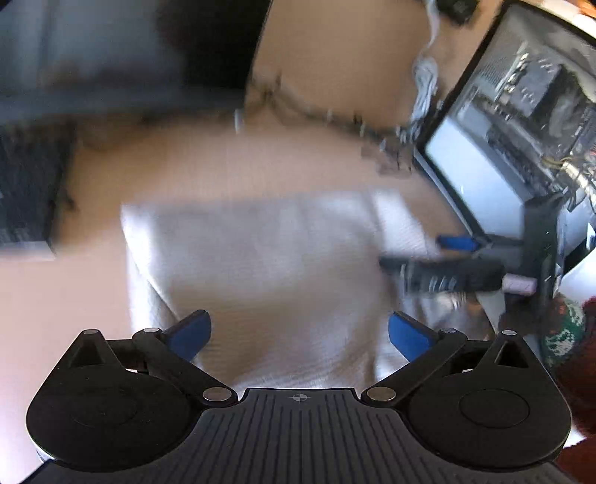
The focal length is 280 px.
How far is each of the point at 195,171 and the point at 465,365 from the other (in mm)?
301

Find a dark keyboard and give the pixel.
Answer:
(26,186)

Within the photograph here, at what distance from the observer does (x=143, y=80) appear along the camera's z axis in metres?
0.170

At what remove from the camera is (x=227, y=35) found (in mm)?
165

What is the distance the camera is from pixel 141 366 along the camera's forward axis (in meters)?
0.079

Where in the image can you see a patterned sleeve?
[566, 328]

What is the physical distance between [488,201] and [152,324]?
435 mm

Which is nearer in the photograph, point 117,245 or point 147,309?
point 147,309

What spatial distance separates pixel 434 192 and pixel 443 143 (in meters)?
0.090

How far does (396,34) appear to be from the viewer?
33.4cm

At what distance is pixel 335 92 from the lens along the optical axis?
414mm

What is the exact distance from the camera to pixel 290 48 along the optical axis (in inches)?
13.42

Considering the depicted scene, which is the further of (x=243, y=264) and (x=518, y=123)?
(x=518, y=123)

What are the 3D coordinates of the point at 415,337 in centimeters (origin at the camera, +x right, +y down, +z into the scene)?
(5.0, 3.7, 10.8)

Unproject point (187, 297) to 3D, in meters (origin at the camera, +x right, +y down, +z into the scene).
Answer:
(-0.077, 0.033, 0.181)

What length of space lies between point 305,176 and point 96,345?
0.307 metres

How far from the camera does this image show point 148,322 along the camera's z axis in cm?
17.3

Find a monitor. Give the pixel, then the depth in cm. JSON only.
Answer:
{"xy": [514, 123], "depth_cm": 30.9}

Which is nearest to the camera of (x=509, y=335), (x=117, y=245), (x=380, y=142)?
(x=509, y=335)

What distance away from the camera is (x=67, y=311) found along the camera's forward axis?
159 mm
